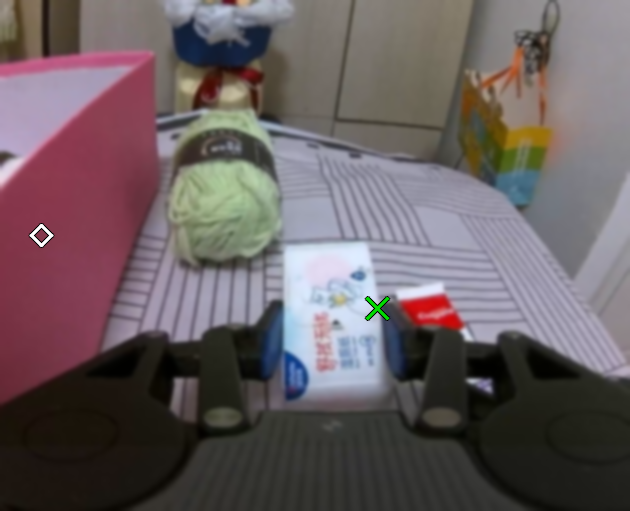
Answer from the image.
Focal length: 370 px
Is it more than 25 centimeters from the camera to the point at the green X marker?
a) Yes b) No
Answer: b
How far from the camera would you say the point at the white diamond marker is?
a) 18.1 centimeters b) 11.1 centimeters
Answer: b
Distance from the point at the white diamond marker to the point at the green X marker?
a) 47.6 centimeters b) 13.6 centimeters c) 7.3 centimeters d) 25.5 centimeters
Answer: b
